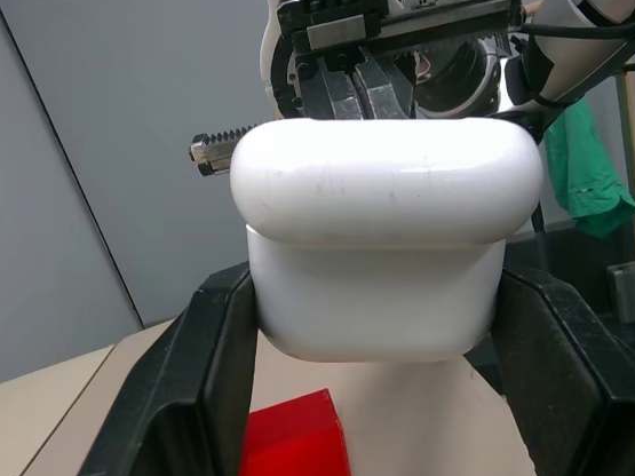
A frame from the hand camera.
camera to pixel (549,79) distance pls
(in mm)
It's 288 millimeters away.
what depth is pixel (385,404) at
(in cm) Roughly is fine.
Looks like 30 centimeters.
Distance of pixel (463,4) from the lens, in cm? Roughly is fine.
Roughly 14 centimeters from the viewpoint.
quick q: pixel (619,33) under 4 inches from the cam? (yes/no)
no
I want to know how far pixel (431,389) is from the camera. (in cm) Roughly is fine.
Depth: 30 centimeters.
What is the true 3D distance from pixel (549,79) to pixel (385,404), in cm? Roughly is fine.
Best guess: 24 centimeters.
